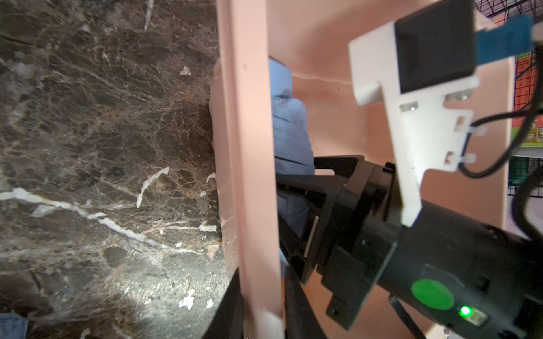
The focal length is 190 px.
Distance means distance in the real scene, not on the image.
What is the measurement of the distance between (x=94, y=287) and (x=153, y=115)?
0.481 ft

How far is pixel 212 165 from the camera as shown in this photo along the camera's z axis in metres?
0.202

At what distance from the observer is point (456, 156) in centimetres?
8.6

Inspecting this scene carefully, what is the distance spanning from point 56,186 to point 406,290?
0.802 feet

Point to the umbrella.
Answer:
[290, 132]

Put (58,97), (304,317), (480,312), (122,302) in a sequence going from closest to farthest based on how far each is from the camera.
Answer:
(304,317), (480,312), (58,97), (122,302)

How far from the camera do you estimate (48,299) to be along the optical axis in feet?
0.481

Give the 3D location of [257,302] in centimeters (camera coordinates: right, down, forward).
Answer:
(-0.3, 4.2, 6.4)

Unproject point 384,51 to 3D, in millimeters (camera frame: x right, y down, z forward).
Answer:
(47, -43, 74)

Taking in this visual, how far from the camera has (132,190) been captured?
170 millimetres

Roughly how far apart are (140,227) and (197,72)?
0.150m

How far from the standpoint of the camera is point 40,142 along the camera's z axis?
0.467 ft

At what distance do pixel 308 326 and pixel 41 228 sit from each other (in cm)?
20.2

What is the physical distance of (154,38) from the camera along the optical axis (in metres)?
0.175

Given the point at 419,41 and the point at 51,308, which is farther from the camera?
the point at 51,308

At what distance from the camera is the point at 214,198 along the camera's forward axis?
204mm

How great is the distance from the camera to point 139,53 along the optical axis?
0.556 ft

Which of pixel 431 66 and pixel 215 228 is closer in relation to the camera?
pixel 431 66
